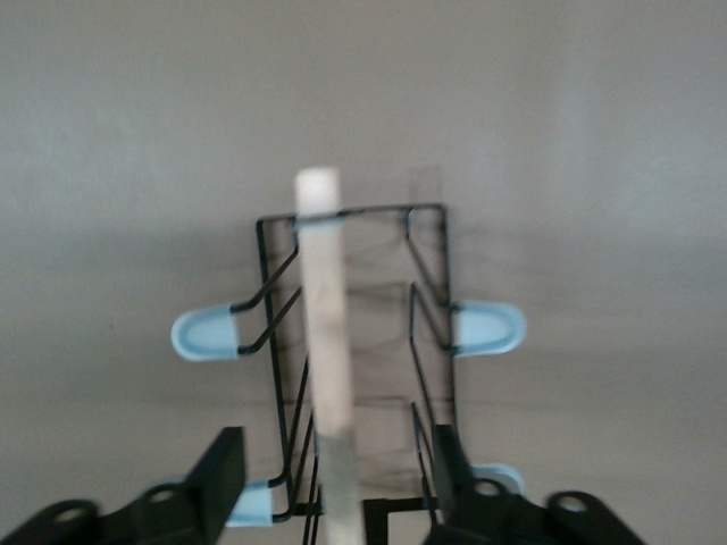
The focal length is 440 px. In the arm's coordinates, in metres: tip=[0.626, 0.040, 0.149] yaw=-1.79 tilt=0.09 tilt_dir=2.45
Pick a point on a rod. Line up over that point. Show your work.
Rod: pixel (327, 341)
Spot straight below the gripper: (339, 443)
Gap right in the picture ≈ -0.002 m
Gap up in the picture ≈ 0.042 m
Picture right, in the arm's axes = (cos(yaw), sin(yaw)) = (cos(-1.79), sin(-1.79)) = (-0.217, -0.976)
Picture up, in the arm's axes = (-sin(yaw), cos(yaw)) = (0.976, -0.217)
Move = gap right × picture right + gap up × picture up = -0.002 × (-0.217, -0.976) + 0.042 × (0.976, -0.217) = (0.041, -0.007) m
New position = tip + move = (0.626, 0.040) + (0.041, -0.007) = (0.667, 0.033) m
Length of the move = √(0.041² + (-0.007)²) = 0.042 m
Lined up already (within 0.02 m)? 0.042 ≥ 0.02, so no
